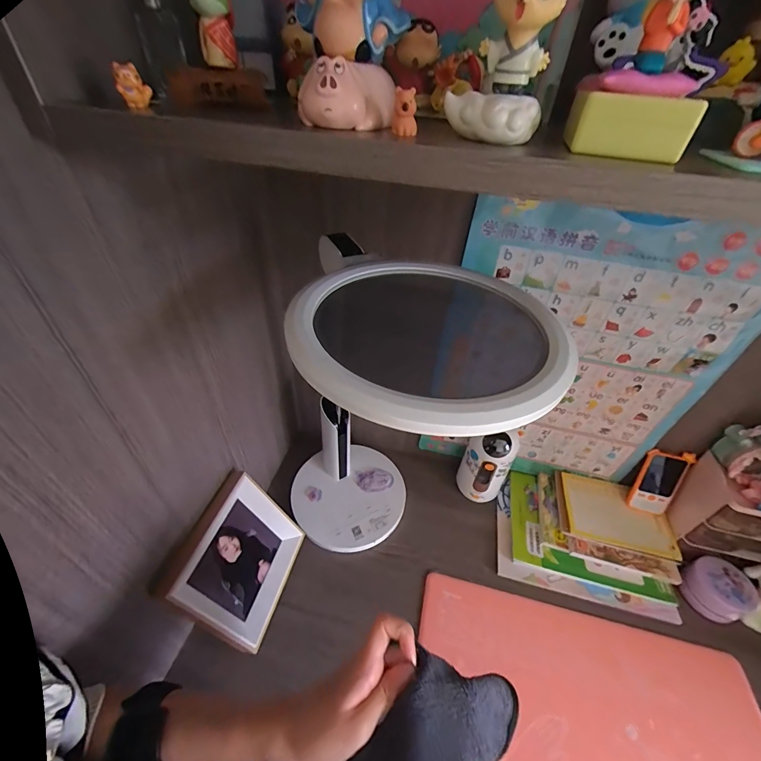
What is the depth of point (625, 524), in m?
0.636
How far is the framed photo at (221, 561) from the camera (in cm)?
51.5
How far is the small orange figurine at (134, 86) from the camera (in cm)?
21.1
